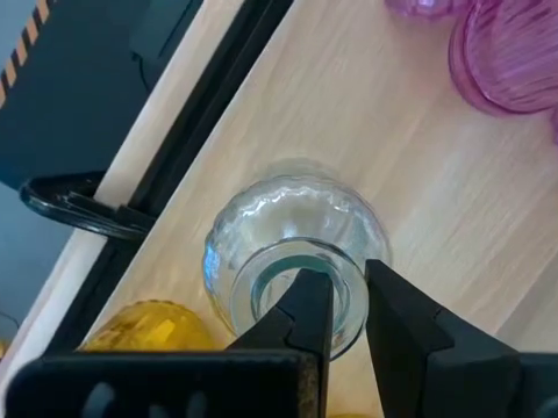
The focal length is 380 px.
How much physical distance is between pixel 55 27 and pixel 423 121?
1.182 meters

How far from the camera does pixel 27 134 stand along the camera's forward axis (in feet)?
3.635

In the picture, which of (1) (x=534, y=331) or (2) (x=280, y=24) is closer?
(2) (x=280, y=24)

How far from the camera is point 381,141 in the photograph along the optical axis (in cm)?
19.5

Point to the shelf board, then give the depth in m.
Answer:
[467, 199], 0.196 m

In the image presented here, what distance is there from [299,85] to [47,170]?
3.715ft

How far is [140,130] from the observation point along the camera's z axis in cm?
23.4

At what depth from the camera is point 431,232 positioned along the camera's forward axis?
0.200 meters

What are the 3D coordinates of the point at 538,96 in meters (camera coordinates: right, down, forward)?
(0.116, -0.050, 0.157)

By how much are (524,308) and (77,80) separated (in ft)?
3.838

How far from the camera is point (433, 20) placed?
183mm

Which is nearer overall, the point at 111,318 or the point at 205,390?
the point at 205,390

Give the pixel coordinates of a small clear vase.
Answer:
(291,251)

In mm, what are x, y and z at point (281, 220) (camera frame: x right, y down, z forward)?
(1, 3, 109)

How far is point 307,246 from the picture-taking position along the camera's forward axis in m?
0.099

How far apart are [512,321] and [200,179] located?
0.757ft

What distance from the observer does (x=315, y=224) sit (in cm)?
10.9

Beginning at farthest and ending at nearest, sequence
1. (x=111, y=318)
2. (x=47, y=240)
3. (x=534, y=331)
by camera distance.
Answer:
(x=47, y=240), (x=534, y=331), (x=111, y=318)

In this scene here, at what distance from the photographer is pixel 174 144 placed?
221 mm
